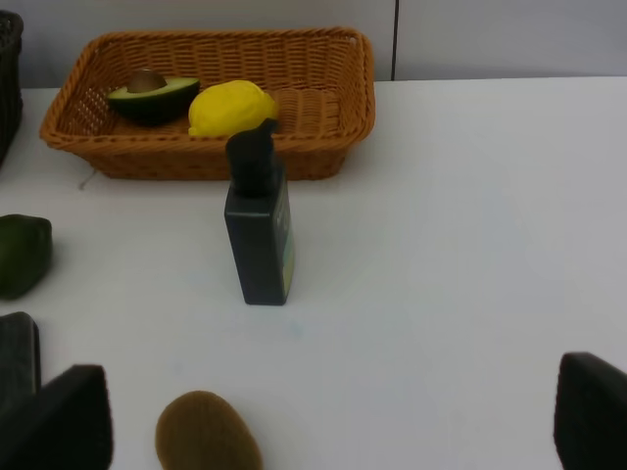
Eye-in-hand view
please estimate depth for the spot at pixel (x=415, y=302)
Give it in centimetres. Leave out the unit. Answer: 46
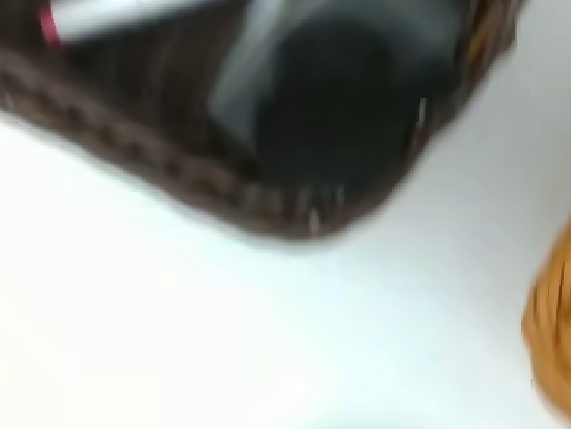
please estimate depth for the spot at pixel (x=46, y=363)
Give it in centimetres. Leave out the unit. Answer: 34
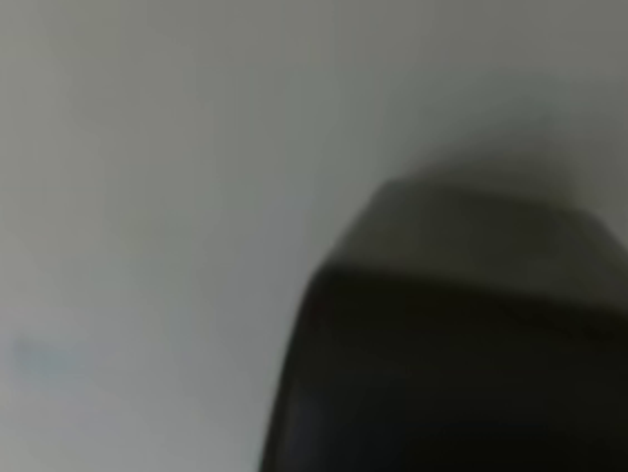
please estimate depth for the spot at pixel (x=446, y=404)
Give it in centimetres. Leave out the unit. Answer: 12
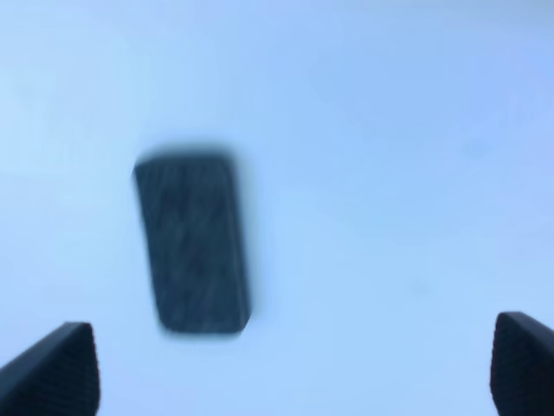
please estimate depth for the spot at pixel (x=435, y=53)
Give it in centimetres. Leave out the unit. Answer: 27
